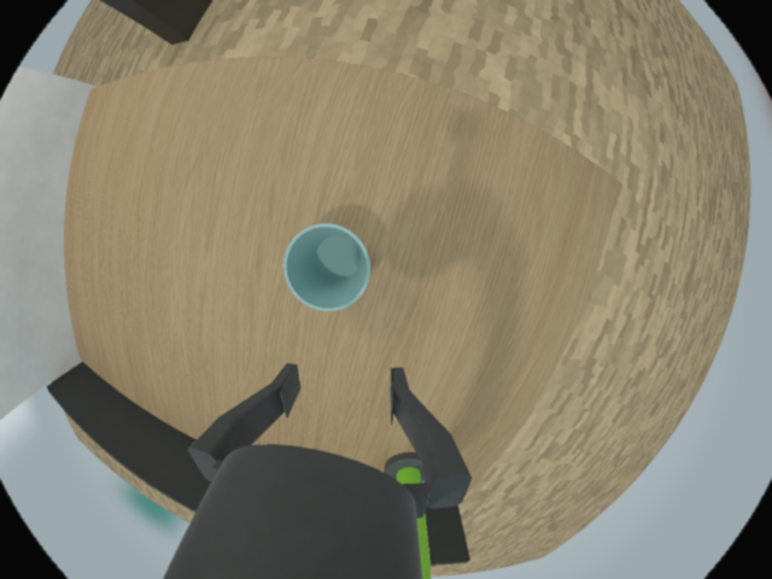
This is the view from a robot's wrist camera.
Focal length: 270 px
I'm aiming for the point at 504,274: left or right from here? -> Right.
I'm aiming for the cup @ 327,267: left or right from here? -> Left.
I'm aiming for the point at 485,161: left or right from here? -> Right.
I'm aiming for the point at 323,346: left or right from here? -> Left.
